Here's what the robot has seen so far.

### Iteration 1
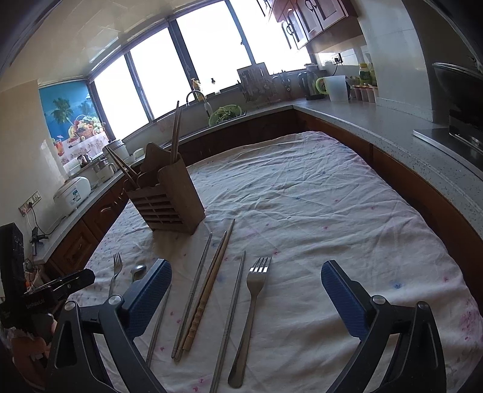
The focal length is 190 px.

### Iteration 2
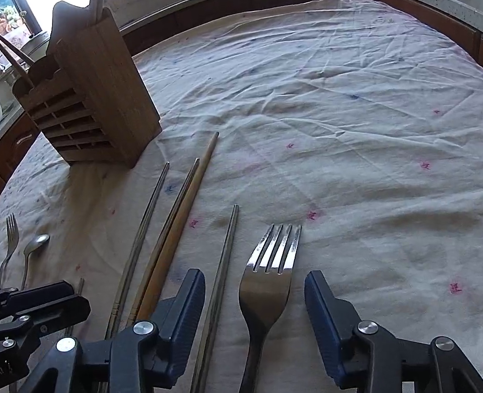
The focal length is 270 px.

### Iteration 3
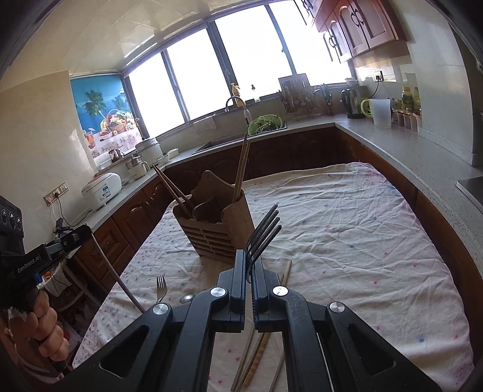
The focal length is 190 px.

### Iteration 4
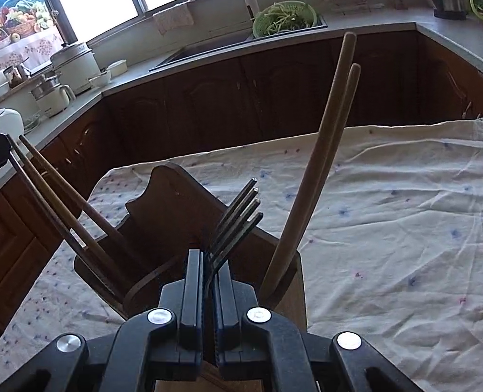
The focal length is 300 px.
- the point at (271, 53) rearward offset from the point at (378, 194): 67.6 cm
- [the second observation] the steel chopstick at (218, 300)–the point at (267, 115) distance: 15.8 cm
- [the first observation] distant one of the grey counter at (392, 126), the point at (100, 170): The point at (100, 170)
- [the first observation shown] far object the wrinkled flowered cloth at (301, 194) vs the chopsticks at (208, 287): The wrinkled flowered cloth
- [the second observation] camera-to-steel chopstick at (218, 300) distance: 13.4 cm
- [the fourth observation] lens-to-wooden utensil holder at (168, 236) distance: 19.6 cm
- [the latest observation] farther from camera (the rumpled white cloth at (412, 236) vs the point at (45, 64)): The point at (45, 64)
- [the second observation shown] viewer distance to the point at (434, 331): 8.6 cm
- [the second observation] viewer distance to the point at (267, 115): 22.6 cm
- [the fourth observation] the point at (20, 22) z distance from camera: 129.8 cm
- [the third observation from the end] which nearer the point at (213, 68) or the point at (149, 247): The point at (149, 247)
